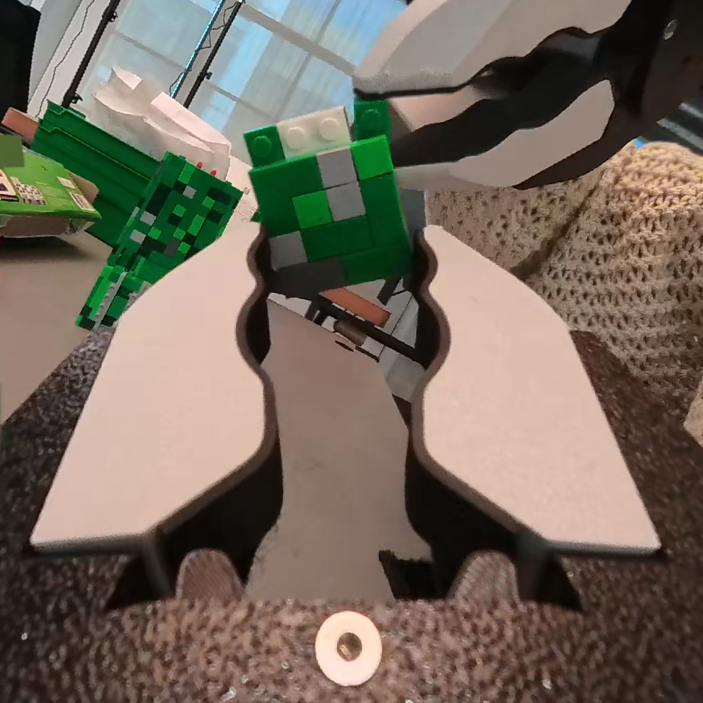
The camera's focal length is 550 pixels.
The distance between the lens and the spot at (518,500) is 70 mm.
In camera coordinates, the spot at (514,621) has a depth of 56 mm.
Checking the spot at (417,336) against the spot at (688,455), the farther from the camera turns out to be the spot at (417,336).
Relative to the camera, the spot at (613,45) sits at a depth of 161 mm.
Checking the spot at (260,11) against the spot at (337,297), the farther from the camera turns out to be the spot at (260,11).
